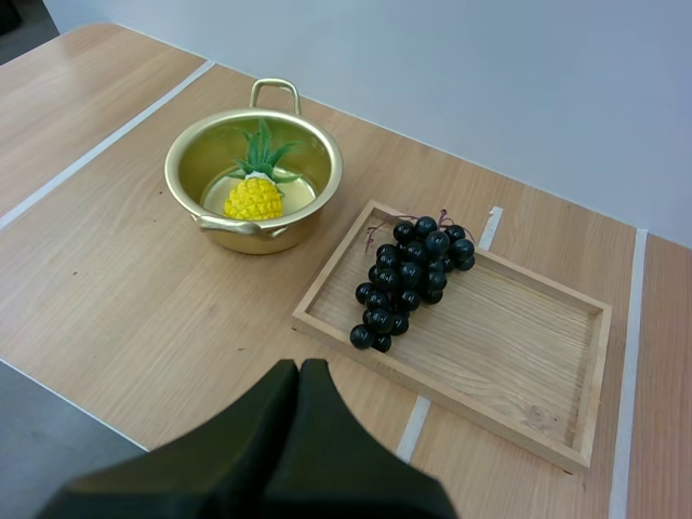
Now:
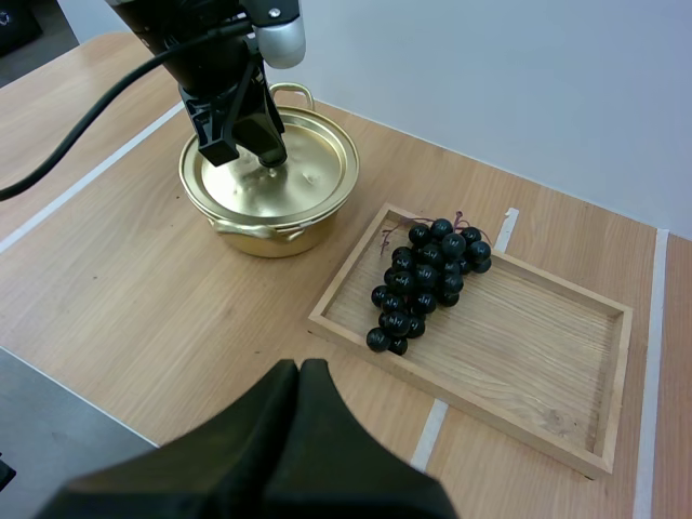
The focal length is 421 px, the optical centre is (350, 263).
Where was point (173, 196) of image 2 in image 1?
[156, 191]
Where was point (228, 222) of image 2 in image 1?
[212, 218]
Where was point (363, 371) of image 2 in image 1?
[347, 368]
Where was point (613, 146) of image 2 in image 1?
[595, 147]
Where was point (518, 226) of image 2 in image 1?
[502, 224]
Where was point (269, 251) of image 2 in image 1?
[253, 248]
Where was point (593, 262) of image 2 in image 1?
[574, 260]
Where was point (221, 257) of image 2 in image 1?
[204, 254]
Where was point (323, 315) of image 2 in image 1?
[307, 312]
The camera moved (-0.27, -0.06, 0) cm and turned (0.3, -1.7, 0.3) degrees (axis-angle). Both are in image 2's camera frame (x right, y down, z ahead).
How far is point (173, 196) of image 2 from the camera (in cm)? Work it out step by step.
In image 1: (156, 191)
Lens distortion: small
With the camera's turn undone = (156, 191) rotated by (-0.3, 1.7, -0.3) degrees = (171, 195)
Disparity in x = 171 - 173 = -2 px, too small to triangulate
Depth ≈ 46.8 cm
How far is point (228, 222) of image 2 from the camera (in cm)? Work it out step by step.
In image 1: (212, 218)
Lens distortion: small
With the camera's turn undone = (212, 218) rotated by (-0.3, 1.7, -0.3) degrees = (226, 221)
Disparity in x = 226 - 228 = -2 px, too small to triangulate
Depth ≈ 35.0 cm
